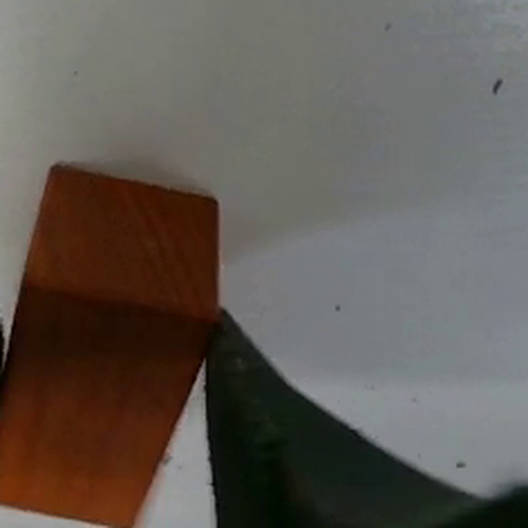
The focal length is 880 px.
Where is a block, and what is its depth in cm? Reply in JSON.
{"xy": [117, 314], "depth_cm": 13.1}
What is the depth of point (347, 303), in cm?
16.3
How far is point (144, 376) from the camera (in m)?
0.139
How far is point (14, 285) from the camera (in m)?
0.167
